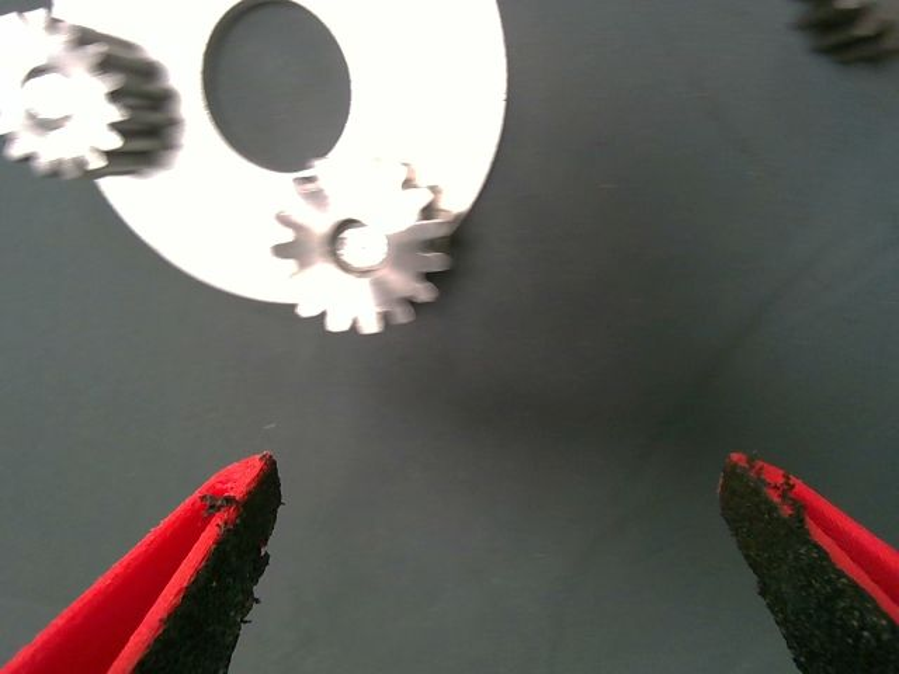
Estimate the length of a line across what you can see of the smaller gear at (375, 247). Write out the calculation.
True size ≈ 4.3 cm
Edges: (292, 240), (444, 253)
Size in the image = sqrt((444 - 292)^2 + (253 - 240)^2) = 153 px
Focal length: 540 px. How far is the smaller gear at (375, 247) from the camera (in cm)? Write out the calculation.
Depth = focal length * true size / size in the image = 540 * 4.3 / 153 = 15.2 cm
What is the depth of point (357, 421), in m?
0.205
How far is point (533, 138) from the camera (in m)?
0.173
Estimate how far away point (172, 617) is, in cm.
6.3
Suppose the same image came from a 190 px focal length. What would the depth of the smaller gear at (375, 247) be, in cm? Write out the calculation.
Depth = focal length * true size / size in the image = 190 * 4.3 / 153 = 5.3 cm
